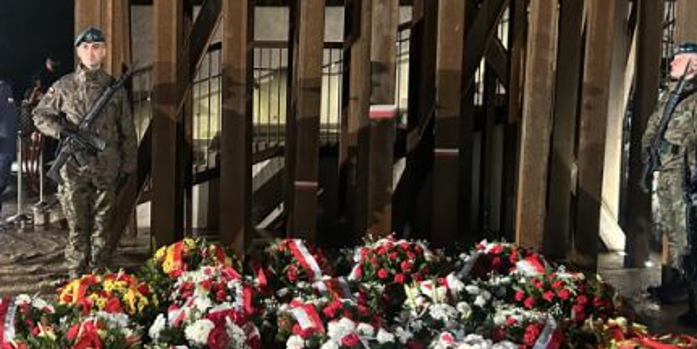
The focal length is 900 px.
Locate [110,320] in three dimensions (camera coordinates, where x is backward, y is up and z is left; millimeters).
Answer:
(-4093, -676, 1095)

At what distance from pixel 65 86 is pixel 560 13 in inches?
140

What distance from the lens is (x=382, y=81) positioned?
6.13 m

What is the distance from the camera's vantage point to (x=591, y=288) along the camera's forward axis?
5.03m

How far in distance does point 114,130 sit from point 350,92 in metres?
2.21

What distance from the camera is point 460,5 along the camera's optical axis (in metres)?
6.07

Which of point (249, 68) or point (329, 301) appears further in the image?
point (249, 68)

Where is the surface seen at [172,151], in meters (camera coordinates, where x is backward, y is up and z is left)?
(-6.06, 0.16, 1.20)

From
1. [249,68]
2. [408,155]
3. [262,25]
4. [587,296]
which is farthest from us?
[262,25]

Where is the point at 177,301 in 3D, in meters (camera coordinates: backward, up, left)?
(-4.72, -0.67, 0.90)

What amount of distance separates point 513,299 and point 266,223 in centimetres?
434

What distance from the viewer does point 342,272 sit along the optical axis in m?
5.82

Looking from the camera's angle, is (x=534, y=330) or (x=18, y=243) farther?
(x=18, y=243)

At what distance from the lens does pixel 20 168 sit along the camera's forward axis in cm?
847

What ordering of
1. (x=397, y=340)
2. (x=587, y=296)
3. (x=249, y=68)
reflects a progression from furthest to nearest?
1. (x=249, y=68)
2. (x=587, y=296)
3. (x=397, y=340)

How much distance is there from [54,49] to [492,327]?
27624 millimetres

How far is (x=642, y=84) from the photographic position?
673 centimetres

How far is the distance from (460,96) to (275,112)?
5.55 m

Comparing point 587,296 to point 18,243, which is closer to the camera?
point 587,296

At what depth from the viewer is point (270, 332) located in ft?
15.3

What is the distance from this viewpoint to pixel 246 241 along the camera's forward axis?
6220 millimetres

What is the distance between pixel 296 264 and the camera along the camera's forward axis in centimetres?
545

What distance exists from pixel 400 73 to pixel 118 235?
573cm
